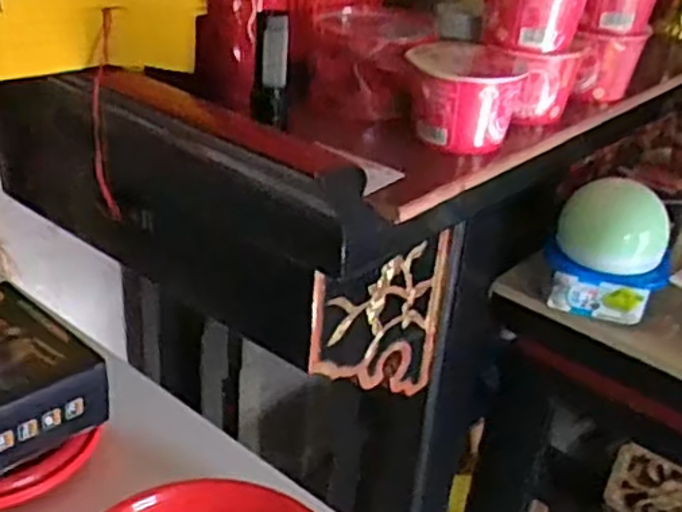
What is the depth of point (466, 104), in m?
0.672
